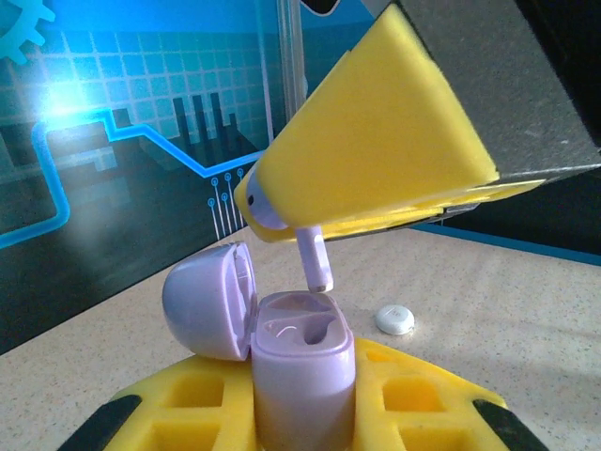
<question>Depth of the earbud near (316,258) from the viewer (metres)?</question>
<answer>0.08 m</answer>
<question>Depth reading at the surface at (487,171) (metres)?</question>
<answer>0.06 m</answer>
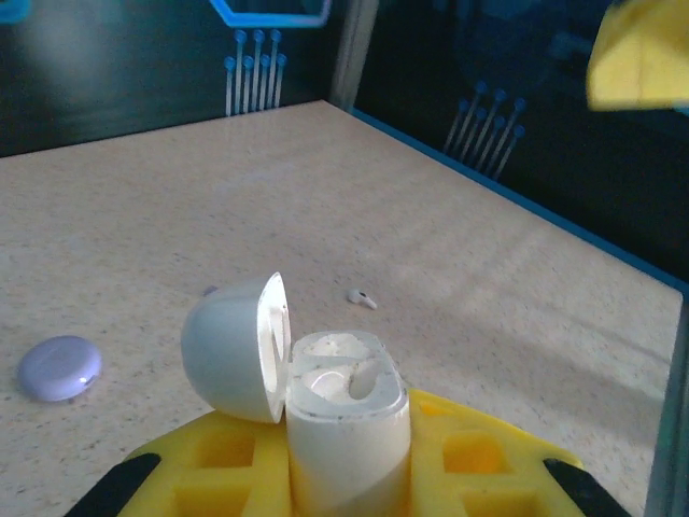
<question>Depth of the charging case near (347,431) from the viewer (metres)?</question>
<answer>0.06 m</answer>
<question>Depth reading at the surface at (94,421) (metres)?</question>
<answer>0.28 m</answer>
